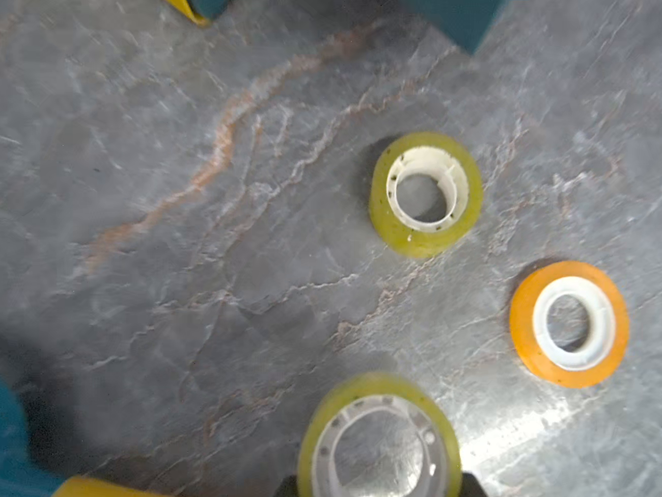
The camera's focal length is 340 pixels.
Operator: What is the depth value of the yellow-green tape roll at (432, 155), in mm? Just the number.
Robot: 149
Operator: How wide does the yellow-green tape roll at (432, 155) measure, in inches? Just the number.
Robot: 1.9
